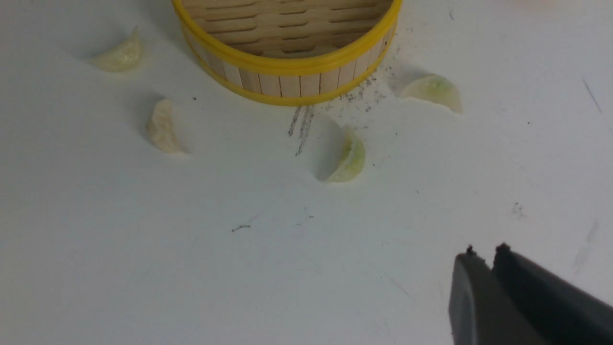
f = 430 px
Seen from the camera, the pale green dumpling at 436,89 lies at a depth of 422 millimeters.
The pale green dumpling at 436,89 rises 29 millimeters from the tabletop.
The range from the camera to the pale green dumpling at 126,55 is 442 millimeters.
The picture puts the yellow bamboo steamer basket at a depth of 421 millimeters.
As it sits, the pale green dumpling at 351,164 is 25 millimeters tall.
